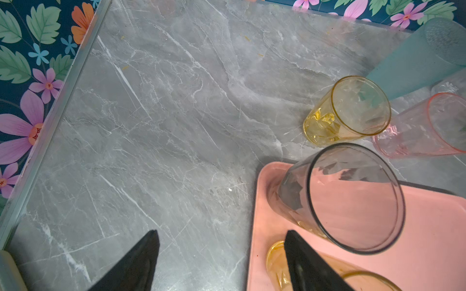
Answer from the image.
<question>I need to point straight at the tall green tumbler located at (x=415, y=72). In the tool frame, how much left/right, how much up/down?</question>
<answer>Move the gripper 29.1 cm right and 7.2 cm up.</answer>
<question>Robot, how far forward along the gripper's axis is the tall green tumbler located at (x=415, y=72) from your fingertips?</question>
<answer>20.2 cm.</answer>
